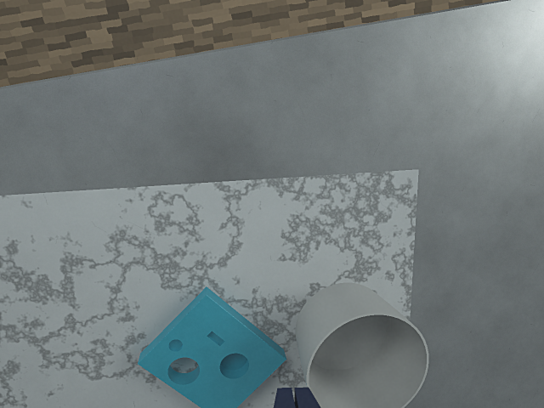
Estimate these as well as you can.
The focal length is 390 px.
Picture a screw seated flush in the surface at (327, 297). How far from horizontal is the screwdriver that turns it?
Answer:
6°
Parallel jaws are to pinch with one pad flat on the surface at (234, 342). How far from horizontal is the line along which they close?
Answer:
90°
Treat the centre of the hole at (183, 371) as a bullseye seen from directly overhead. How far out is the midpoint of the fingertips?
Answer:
6.5 in
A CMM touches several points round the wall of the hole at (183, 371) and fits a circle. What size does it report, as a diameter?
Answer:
1.3 in
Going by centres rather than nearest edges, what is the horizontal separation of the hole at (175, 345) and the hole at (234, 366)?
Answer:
2.6 in
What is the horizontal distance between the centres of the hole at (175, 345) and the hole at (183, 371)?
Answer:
1.2 in
